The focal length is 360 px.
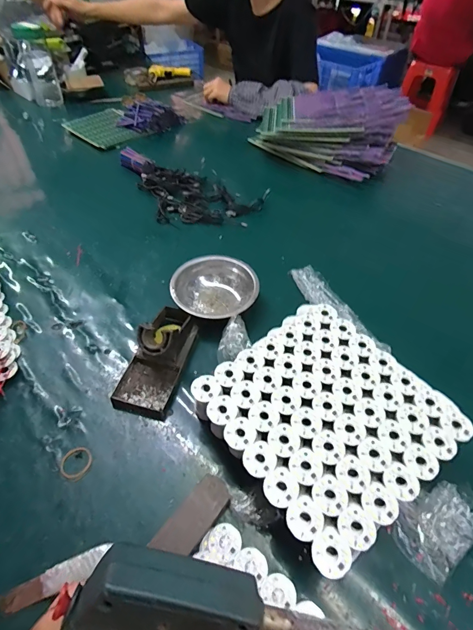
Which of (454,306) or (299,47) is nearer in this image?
(454,306)

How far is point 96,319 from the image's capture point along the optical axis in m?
0.53

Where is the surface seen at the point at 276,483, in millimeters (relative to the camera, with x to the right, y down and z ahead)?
(37, 154, 334)

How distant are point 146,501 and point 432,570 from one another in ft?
0.92

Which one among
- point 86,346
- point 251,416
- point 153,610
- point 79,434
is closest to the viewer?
point 153,610

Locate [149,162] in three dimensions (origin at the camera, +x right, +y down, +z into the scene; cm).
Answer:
(-18.9, -32.9, 76.8)

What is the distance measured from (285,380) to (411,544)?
193mm

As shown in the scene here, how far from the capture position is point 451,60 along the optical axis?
215.4cm

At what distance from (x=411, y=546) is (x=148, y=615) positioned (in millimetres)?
292

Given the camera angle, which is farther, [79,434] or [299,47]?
[299,47]

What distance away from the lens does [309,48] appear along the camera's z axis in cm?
101.3

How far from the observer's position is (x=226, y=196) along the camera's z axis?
0.74 metres

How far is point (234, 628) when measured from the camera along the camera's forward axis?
175mm

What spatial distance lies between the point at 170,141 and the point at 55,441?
0.83m

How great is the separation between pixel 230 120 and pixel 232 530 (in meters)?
1.04

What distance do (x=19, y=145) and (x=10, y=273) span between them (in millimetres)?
1177

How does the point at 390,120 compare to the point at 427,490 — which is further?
the point at 390,120

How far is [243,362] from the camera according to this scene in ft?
1.37

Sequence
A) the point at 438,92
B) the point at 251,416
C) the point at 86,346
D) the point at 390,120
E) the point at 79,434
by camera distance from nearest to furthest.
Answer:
the point at 251,416 → the point at 79,434 → the point at 86,346 → the point at 390,120 → the point at 438,92

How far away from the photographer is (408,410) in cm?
38.4

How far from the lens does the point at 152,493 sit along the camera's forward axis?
37.9 cm

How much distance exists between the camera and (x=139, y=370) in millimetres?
473

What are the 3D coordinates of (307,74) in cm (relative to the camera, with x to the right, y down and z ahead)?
(20.9, -71.0, 104.4)
